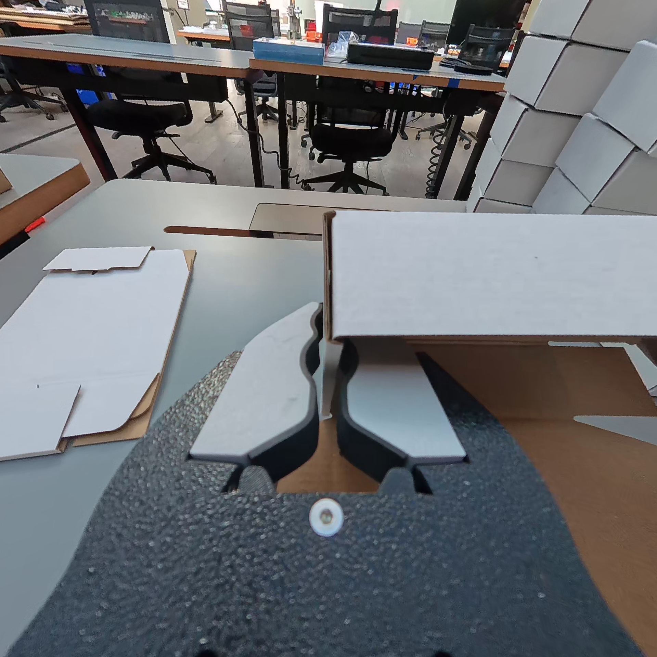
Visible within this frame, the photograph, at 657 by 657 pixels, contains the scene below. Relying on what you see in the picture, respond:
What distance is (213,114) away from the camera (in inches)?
136.24

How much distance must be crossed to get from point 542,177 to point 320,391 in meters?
0.417

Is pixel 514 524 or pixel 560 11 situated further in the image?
pixel 560 11

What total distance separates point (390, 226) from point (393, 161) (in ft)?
10.963

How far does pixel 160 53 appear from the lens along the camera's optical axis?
1346 millimetres

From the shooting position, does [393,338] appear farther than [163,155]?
No

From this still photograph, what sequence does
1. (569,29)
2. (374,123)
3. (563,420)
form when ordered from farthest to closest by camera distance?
(374,123)
(569,29)
(563,420)

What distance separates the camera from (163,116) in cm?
174.7

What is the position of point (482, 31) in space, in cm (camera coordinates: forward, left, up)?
(260.7, -146.1, 281.1)

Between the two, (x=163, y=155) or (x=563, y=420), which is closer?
(x=563, y=420)

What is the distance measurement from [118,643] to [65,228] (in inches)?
20.18

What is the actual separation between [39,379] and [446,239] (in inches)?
12.34

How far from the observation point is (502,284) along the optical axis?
0.263ft

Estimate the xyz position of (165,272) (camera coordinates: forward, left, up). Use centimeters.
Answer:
(32.3, 19.1, 6.5)

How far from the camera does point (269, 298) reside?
0.315 metres

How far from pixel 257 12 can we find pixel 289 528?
4.001 m

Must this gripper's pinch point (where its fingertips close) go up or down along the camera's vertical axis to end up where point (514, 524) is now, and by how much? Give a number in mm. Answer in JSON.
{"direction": "down", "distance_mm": 47}

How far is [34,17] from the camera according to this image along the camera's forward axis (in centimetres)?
270.5

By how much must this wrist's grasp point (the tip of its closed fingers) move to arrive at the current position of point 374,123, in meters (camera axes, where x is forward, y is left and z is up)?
(1.780, -0.321, 1.418)

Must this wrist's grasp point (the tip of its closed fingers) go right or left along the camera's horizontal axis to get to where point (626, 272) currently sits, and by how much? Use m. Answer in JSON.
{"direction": "right", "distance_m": 0.087}

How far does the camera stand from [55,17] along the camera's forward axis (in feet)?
8.915

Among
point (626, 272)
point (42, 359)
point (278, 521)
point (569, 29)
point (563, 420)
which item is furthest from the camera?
point (569, 29)

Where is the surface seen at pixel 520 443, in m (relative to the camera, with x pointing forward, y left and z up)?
(0.166, -0.116, -0.069)

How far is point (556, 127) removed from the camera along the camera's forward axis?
0.333 metres

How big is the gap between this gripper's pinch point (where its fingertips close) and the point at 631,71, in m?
0.375

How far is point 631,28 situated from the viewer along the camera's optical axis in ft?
0.865

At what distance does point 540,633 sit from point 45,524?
250 millimetres
